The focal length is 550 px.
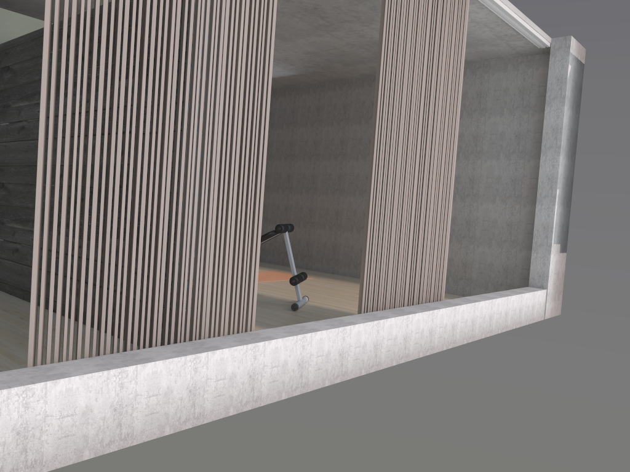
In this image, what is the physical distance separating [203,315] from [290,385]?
1.90 feet

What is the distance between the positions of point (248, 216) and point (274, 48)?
14.2ft

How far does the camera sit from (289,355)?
2695mm

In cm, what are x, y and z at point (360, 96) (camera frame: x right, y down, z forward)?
(63, -193, 752)

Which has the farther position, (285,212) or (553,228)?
(285,212)

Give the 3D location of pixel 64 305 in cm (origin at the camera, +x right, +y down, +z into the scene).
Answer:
(-180, 50, 392)

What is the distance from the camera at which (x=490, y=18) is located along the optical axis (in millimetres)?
5015

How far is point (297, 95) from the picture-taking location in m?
8.30

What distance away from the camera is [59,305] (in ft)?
6.63

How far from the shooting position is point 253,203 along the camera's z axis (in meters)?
2.70

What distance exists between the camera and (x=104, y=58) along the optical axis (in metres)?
2.07

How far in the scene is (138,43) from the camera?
217 cm

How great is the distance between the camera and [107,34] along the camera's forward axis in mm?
3559

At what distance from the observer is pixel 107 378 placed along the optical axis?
1.97 metres

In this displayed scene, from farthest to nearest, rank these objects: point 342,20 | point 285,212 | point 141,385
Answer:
point 285,212
point 342,20
point 141,385

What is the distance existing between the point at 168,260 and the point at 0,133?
333cm

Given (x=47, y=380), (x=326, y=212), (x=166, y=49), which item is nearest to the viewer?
(x=47, y=380)

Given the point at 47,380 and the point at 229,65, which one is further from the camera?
the point at 229,65

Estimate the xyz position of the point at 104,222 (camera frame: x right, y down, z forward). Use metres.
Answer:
(-1.37, -0.09, 3.56)

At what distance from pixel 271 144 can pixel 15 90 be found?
14.8 ft

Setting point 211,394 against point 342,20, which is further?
point 342,20

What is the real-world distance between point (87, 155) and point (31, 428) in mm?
984

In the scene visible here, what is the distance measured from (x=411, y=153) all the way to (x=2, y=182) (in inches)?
138
